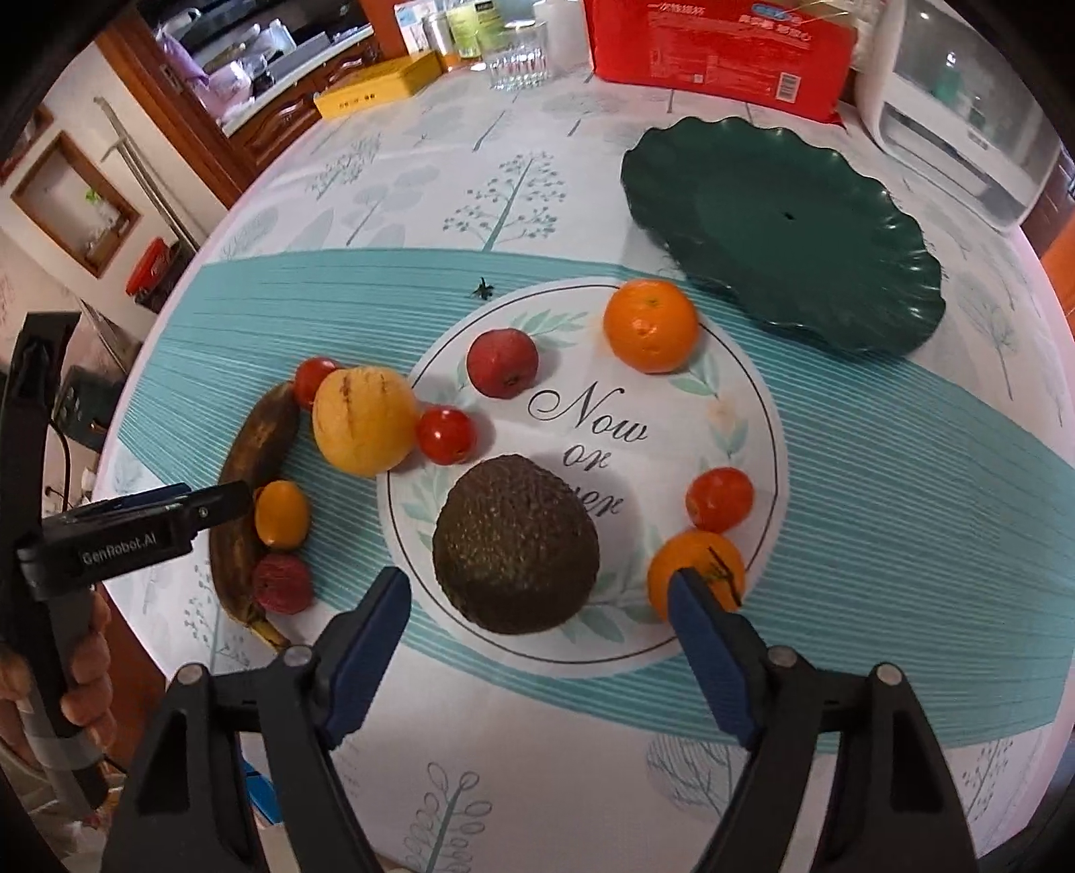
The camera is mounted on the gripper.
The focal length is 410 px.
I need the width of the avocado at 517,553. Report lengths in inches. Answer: 2.3
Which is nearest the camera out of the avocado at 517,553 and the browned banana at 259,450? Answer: avocado
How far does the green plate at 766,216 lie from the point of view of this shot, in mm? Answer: 208
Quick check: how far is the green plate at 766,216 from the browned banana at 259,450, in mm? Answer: 347
